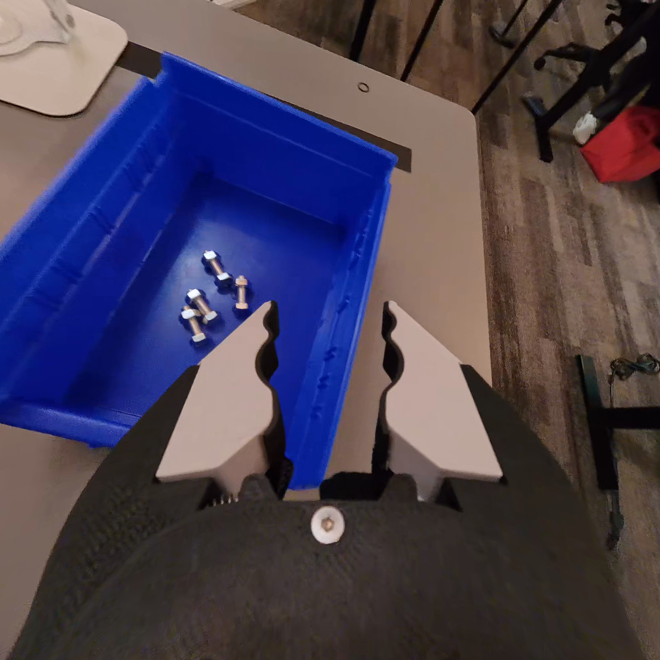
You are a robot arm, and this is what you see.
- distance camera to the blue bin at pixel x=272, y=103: 24.4 centimetres.
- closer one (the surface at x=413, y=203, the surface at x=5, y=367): The surface at x=5, y=367.
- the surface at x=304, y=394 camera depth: 25.5 centimetres.
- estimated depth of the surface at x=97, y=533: 5.2 centimetres.
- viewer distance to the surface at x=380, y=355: 30.8 centimetres.
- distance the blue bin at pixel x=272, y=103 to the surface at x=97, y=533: 30.1 centimetres.
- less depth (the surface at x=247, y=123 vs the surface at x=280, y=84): The surface at x=247, y=123.
